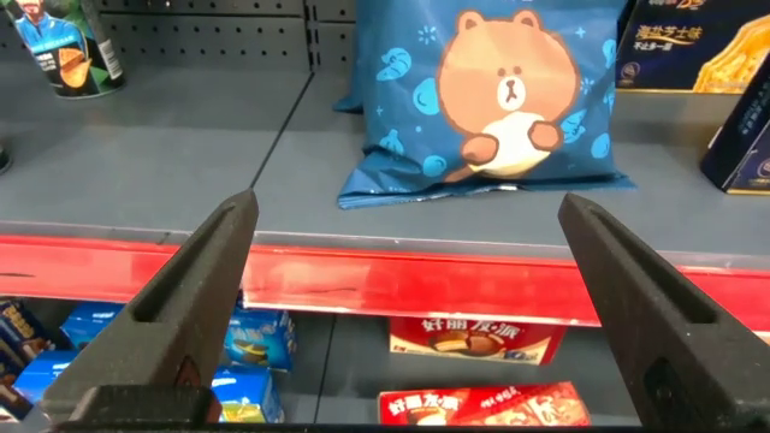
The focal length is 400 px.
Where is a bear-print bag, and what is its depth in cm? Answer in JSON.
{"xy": [513, 96], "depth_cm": 21.2}
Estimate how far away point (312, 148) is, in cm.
29.7
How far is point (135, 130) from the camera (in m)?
0.32
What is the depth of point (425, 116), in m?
0.21
